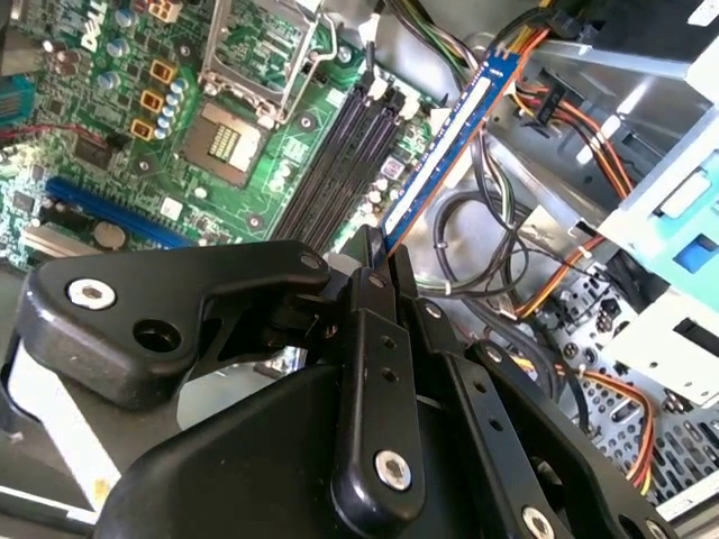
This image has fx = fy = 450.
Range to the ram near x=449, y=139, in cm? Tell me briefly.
From the viewpoint of this photo, the ram near x=449, y=139 is 14.7cm away.
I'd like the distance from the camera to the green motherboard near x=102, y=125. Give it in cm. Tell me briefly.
The green motherboard near x=102, y=125 sits 26.4cm from the camera.
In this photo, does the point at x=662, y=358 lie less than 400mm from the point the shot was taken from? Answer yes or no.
yes
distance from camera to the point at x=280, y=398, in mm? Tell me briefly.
The depth of the point at x=280, y=398 is 75mm.
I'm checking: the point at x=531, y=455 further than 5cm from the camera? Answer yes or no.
yes
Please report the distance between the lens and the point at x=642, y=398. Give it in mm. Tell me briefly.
The depth of the point at x=642, y=398 is 244mm.
